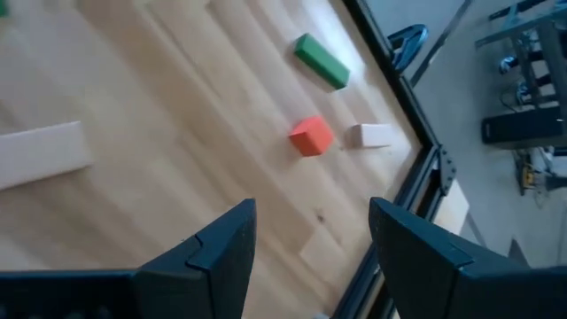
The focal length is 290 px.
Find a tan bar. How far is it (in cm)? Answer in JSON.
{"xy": [43, 154], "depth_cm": 18.2}
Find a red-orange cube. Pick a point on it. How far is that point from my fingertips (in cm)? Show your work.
Where the fingertips would meet: at (317, 208), depth ~ 10.9 cm
Red-orange cube: at (310, 136), depth ~ 29.7 cm
Forward = object depth - fingertip depth = 29.7 - 10.9 = 18.8 cm
Right of the fingertips ~ 1.1 cm
Down from the fingertips ~ -4.2 cm
Total distance = sqrt(forward**2 + right**2 + down**2) = sqrt(18.8**2 + 1.1**2 + (-4.2)**2) = 19.3 cm
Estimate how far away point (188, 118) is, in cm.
25.3
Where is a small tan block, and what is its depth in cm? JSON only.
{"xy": [372, 136], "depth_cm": 39.0}
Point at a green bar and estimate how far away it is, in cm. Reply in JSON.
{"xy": [321, 60], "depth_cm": 33.7}
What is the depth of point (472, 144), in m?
2.850
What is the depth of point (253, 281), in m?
0.280
